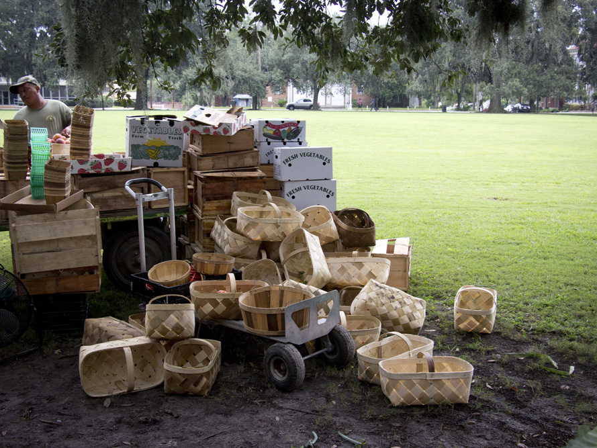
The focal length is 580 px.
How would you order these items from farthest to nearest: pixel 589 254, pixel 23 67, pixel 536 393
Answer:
pixel 23 67 → pixel 589 254 → pixel 536 393

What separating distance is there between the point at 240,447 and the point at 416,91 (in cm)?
7158

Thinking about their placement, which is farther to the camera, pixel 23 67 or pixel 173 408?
pixel 23 67

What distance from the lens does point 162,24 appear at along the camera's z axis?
7.27m

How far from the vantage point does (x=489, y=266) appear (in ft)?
24.9

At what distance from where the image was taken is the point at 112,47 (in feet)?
18.1

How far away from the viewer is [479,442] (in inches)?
140

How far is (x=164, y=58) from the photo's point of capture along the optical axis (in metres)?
7.31

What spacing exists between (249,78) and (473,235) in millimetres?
52735

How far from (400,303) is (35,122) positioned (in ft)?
17.6

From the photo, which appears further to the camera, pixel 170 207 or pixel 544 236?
pixel 544 236

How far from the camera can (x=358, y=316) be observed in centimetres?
492

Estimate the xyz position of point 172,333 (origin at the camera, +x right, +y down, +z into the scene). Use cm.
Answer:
(-91, 79, 419)

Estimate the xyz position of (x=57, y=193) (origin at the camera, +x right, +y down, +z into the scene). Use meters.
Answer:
(-2.10, -0.26, 5.06)

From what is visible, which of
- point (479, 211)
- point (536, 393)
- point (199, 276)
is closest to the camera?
point (536, 393)

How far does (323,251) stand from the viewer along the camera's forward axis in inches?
252

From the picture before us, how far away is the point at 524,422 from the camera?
381 cm

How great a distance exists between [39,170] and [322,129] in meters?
28.7

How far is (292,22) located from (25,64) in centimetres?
6011

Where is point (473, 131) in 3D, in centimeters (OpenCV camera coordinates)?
(987, -520, 3305)

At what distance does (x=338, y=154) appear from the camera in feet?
71.2

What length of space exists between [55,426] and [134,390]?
1.97ft

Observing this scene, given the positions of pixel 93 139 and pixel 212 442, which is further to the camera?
pixel 93 139
